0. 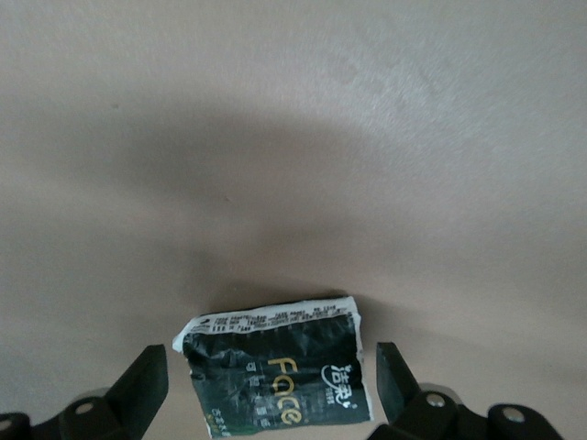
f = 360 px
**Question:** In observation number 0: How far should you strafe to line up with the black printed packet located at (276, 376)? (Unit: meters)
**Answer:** 0.003 m right

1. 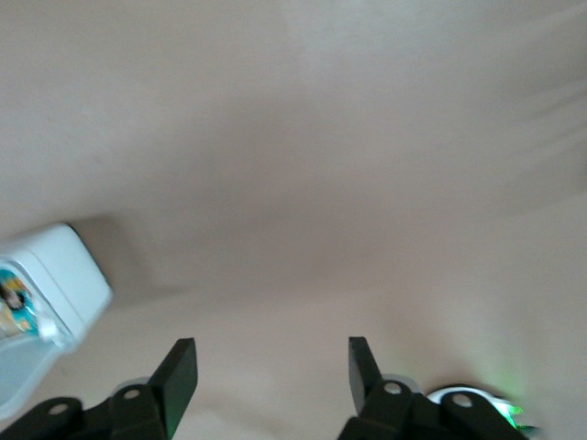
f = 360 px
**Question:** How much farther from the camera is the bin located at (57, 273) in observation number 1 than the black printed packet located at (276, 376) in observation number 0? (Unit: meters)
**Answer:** 0.333 m

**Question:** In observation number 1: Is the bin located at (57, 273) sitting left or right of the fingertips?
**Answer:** Left

